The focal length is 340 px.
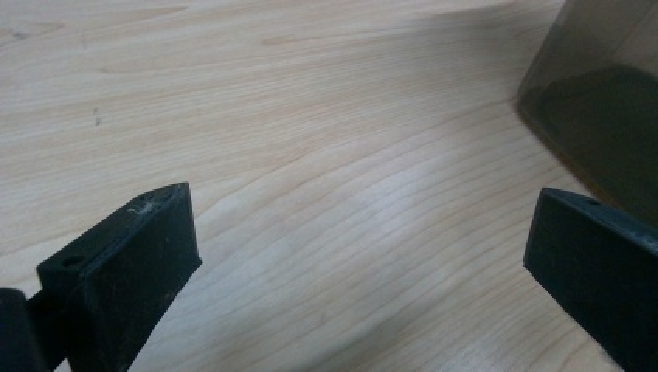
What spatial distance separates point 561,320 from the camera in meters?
0.13

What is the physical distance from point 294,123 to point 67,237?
10.8cm

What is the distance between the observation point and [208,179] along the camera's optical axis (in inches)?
5.94

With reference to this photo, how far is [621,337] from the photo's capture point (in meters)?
0.07

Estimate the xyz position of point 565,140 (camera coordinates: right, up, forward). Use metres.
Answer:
(0.128, 0.025, 0.181)

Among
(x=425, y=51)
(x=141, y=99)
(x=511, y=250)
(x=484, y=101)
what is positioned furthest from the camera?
(x=425, y=51)

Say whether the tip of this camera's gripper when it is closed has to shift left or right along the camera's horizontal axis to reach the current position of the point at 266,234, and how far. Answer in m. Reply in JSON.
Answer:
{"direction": "left", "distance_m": 0.035}

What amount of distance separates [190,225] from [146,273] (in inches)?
0.77

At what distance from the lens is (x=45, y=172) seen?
145 millimetres

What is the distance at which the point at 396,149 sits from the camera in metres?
0.17

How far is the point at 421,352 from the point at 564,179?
118mm

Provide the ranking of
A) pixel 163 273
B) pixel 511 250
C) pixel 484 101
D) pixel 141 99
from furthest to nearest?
pixel 484 101
pixel 141 99
pixel 511 250
pixel 163 273

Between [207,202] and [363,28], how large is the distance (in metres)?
0.16

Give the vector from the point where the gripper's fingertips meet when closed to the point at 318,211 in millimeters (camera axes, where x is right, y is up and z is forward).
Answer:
(-14, -3, 33)

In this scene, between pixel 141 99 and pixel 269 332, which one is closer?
pixel 269 332

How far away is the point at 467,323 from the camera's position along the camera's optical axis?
12.5 centimetres

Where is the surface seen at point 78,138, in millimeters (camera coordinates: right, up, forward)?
(-118, 22, 157)

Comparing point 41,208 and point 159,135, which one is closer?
point 41,208

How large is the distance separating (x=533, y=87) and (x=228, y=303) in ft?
0.66

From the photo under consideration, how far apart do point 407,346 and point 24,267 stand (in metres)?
0.14

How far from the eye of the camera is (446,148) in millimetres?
174

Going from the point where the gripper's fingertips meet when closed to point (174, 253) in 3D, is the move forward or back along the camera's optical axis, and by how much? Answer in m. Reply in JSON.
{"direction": "back", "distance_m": 0.031}

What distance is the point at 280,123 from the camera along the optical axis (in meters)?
0.17

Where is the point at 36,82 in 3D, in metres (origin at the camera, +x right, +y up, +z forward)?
(-0.154, 0.054, 0.175)

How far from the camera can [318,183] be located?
0.15 m

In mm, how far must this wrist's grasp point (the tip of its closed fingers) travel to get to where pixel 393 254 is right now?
36

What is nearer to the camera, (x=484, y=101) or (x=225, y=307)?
(x=225, y=307)
